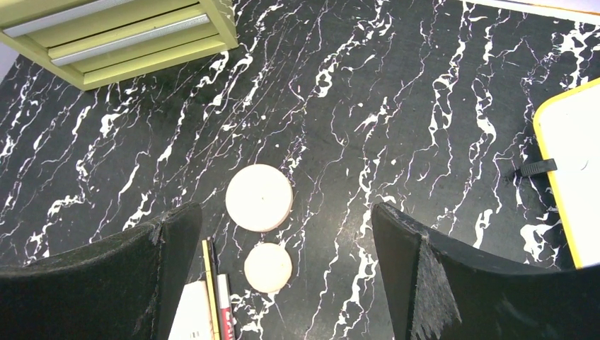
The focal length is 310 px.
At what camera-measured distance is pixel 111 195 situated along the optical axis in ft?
1.48

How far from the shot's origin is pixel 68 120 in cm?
50.1

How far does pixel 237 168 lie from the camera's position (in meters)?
0.42

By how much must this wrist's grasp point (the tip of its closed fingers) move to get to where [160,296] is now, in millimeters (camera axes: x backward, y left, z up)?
(43, 41, -25)

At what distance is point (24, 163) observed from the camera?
49.5cm

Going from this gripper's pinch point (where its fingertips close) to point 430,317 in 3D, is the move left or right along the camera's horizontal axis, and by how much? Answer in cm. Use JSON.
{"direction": "right", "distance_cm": 4.4}

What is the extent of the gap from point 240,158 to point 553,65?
42.2 cm

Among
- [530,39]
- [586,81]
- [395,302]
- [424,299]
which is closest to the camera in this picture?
[424,299]

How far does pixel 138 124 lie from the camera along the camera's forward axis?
18.68 inches

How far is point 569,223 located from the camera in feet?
1.02

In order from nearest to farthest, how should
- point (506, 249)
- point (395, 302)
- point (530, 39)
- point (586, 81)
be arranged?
point (395, 302) < point (506, 249) < point (586, 81) < point (530, 39)

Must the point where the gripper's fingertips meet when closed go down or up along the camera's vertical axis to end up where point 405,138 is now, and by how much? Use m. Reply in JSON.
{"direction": "up", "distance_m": 0.062}

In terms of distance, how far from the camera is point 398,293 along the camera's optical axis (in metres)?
0.11

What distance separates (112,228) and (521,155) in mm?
550

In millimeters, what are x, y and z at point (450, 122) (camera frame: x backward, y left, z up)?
(-388, -191, 64)

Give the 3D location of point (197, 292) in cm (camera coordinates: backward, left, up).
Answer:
(-37.8, 12.8, -14.8)

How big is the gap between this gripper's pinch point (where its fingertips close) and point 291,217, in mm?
248

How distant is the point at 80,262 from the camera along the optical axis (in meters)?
0.07

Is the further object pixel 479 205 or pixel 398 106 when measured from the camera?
pixel 398 106

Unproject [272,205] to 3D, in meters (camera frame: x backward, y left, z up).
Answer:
(-0.391, 0.036, -0.041)

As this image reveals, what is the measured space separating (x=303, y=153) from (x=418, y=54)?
0.686 ft

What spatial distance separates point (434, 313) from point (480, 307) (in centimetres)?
2.3

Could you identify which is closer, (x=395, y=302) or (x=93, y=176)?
(x=395, y=302)

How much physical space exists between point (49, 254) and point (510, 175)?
24.96 inches

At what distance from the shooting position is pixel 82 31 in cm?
41.3

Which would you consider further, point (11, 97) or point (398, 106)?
point (11, 97)

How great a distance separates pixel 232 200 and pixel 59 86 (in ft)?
1.30
